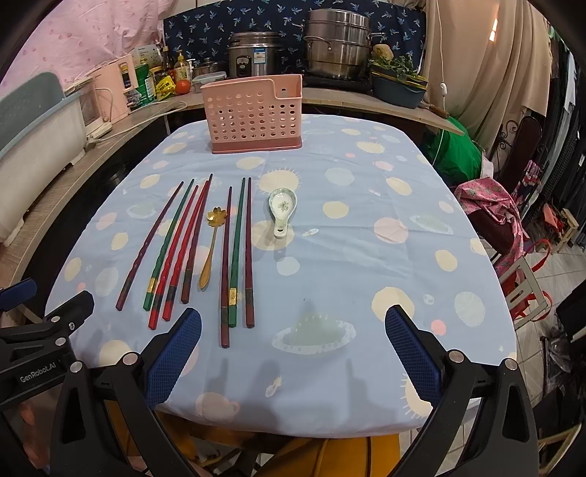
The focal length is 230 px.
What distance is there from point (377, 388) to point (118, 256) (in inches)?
13.83

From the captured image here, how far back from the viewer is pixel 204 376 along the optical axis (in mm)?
166

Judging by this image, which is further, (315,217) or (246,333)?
(315,217)

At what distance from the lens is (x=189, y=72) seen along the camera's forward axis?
816 mm

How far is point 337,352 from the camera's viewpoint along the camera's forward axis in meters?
0.18

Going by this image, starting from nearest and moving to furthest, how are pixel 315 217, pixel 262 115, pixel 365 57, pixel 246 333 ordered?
pixel 246 333 < pixel 315 217 < pixel 262 115 < pixel 365 57

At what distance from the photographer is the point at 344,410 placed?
15.0 cm

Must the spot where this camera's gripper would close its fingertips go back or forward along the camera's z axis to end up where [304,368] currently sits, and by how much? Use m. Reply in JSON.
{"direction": "forward", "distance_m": 0.046}

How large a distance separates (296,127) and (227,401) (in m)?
0.44

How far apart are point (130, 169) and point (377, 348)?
83.3cm

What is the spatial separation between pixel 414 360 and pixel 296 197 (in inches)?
10.55

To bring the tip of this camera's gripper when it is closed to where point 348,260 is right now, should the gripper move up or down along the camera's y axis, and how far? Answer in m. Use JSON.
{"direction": "up", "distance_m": 0.021}

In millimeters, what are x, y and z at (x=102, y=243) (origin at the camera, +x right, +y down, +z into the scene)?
(-304, -6, 264)

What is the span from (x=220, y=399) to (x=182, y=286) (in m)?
0.12

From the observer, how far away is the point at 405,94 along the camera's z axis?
62.2 centimetres

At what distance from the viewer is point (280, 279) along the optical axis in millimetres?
234

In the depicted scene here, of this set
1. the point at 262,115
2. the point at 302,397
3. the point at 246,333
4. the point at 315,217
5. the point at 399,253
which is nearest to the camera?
the point at 302,397

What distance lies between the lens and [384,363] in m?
0.17

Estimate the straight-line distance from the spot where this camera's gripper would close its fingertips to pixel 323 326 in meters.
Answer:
0.09

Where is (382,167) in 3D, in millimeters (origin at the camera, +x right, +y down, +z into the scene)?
(163, -147, 382)

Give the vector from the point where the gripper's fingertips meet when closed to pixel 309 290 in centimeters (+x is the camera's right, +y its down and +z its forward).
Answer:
(1.4, 0.8, 9.6)

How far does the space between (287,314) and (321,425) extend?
4.33 inches

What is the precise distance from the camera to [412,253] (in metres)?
0.26

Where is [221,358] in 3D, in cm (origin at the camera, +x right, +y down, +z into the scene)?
(-6.6, 10.0, 17.9)

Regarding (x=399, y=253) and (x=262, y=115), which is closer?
(x=399, y=253)

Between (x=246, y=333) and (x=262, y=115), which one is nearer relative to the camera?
(x=246, y=333)

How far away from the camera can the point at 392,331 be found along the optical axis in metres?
0.10
